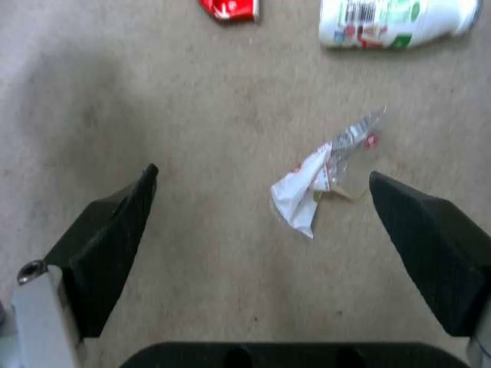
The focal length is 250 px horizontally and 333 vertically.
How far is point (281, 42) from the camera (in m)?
0.28
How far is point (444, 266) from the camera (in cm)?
7.8
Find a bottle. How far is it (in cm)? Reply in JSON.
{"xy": [352, 23], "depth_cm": 23.2}
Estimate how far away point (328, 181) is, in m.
0.23
